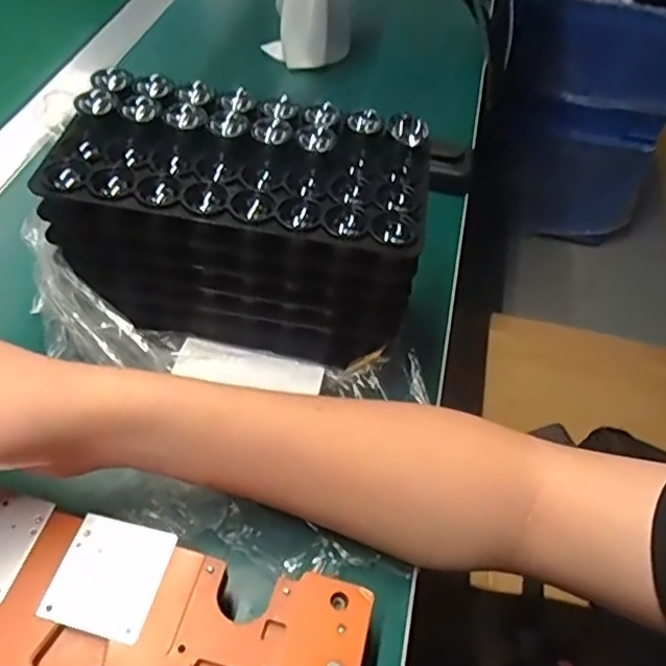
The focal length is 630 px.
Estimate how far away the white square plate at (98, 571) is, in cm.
28.0
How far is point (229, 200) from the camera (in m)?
0.308
